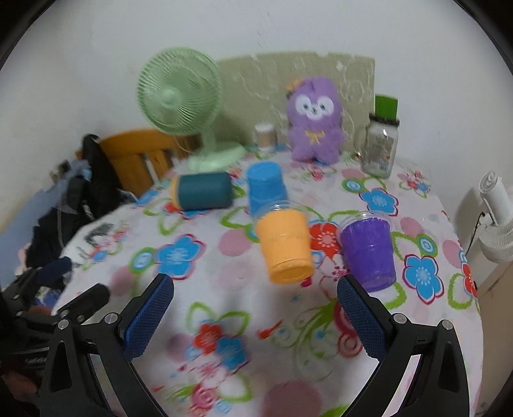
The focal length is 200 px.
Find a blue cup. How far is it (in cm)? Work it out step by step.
Pixel: (264, 177)
Edge pixels: (249, 190), (282, 181)
Size in pixels = sqrt((282 - 249)^2 + (190 - 181)^2) = 34 px
Actual size ≈ 5.1 cm
Depth = focal length * actual size / size in pixels = 200 * 5.1 / 34 = 30.0 cm
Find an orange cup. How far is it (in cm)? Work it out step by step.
Pixel: (282, 225)
Edge pixels: (260, 245), (309, 239)
Size in pixels = sqrt((309 - 260)^2 + (245 - 239)^2) = 49 px
Actual size ≈ 5.9 cm
Depth = focal length * actual size / size in pixels = 200 * 5.9 / 49 = 24.1 cm
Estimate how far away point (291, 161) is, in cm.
47.6
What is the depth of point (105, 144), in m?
0.712
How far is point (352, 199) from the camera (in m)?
0.339
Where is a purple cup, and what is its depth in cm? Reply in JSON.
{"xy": [364, 236], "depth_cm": 19.6}
